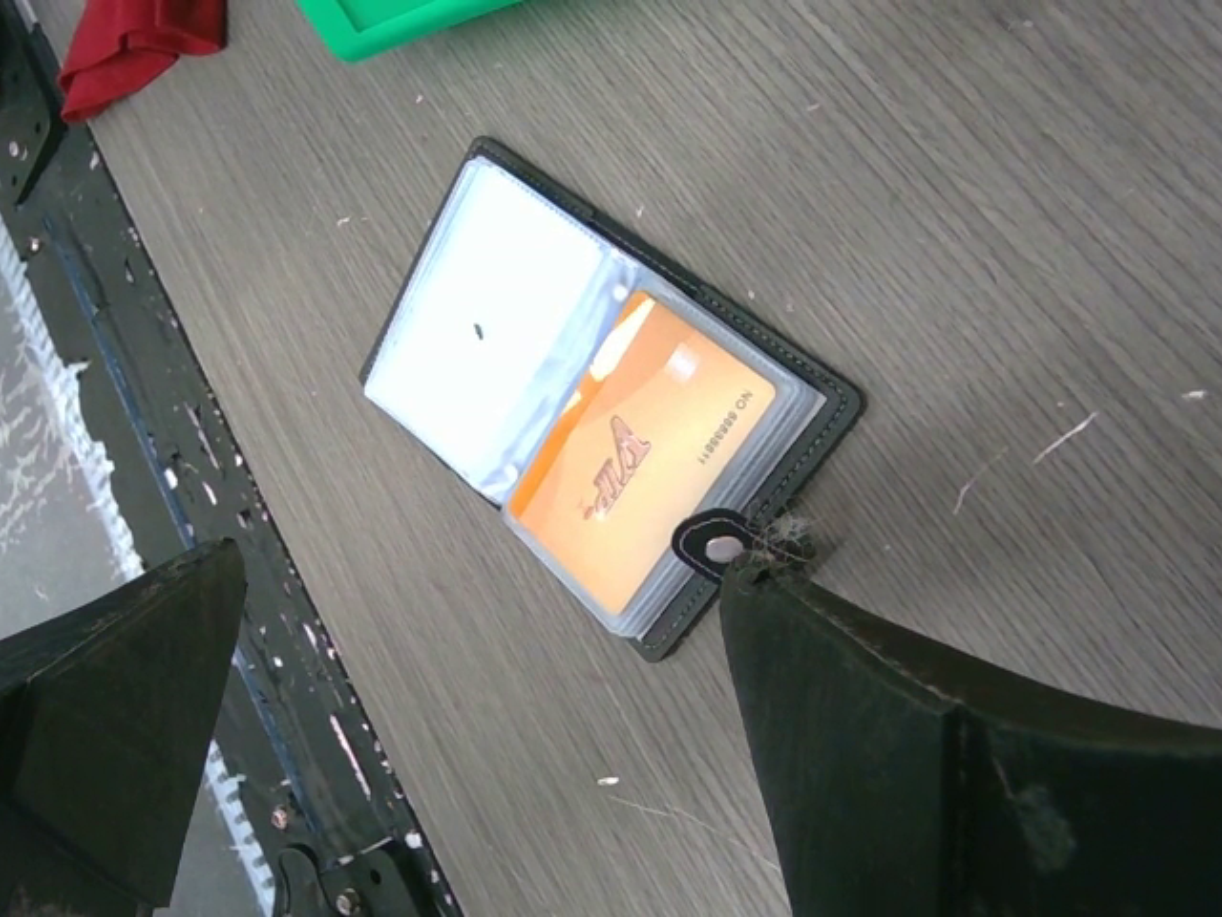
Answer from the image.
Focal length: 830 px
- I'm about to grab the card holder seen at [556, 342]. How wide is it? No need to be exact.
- 10 centimeters
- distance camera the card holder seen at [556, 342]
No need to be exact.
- 26 centimeters
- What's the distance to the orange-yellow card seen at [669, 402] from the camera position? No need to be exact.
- 24 centimeters
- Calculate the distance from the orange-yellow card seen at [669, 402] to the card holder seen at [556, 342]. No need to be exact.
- 4 centimeters
